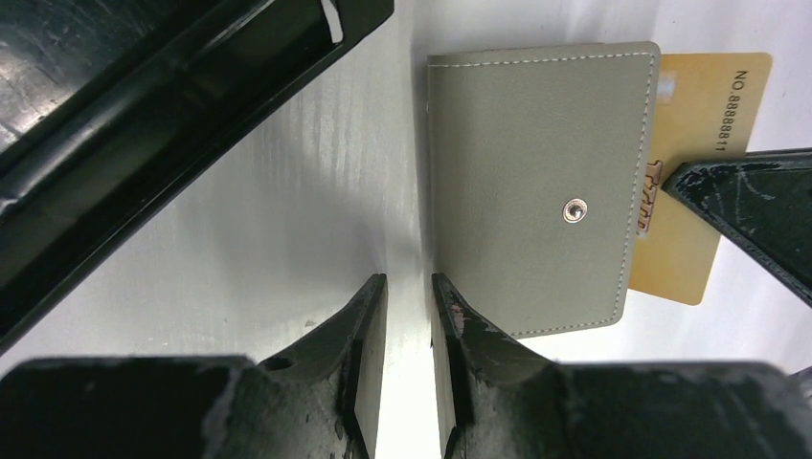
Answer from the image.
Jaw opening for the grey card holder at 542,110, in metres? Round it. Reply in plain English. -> To grasp the grey card holder at 542,110, the gripper must open about 0.07 metres.
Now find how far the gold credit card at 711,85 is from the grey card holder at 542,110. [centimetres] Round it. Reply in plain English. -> The distance of the grey card holder at 542,110 from the gold credit card at 711,85 is about 5 centimetres.
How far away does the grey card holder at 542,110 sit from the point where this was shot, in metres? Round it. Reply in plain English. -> The z-distance from the camera to the grey card holder at 542,110 is 0.13 metres.
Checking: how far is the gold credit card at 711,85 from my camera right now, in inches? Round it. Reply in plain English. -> In this image, the depth of the gold credit card at 711,85 is roughly 5 inches.
